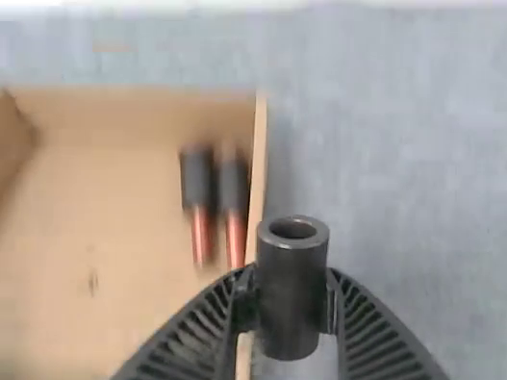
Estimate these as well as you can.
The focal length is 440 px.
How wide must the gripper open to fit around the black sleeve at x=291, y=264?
19 millimeters
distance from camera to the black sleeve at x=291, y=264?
112 millimeters
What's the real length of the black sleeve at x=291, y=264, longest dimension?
41 millimeters
